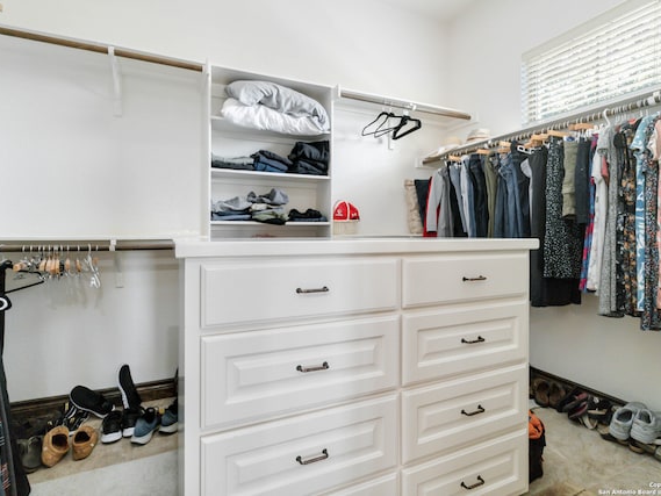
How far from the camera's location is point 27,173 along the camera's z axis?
1852mm

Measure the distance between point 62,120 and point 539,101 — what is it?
308cm

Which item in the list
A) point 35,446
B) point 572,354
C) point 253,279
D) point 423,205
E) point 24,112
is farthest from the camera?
point 423,205

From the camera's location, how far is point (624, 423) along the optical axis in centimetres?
174

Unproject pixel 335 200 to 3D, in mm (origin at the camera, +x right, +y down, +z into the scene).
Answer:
(35, -370, 2647)

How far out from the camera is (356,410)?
1038 mm

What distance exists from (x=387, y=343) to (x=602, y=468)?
4.44 ft

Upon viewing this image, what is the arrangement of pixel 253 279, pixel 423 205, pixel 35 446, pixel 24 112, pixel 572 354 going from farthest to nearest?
pixel 423 205 → pixel 572 354 → pixel 24 112 → pixel 35 446 → pixel 253 279

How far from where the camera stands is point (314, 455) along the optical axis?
989 millimetres

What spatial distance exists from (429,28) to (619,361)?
291cm

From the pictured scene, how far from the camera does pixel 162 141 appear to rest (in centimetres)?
212

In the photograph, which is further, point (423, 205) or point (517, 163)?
point (423, 205)

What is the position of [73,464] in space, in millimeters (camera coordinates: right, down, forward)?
(-1173, 987, 1542)

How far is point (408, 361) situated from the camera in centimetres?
110

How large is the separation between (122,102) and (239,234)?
104 centimetres

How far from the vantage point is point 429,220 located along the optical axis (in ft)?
8.68

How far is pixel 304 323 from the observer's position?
0.98 metres

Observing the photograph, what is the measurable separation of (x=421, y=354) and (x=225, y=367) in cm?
62

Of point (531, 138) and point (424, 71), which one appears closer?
point (531, 138)

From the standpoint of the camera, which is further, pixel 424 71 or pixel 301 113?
pixel 424 71

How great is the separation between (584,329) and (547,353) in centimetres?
32

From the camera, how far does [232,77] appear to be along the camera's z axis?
2.09m

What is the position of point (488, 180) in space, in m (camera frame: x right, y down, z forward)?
(1.05, -0.45, 2.27)
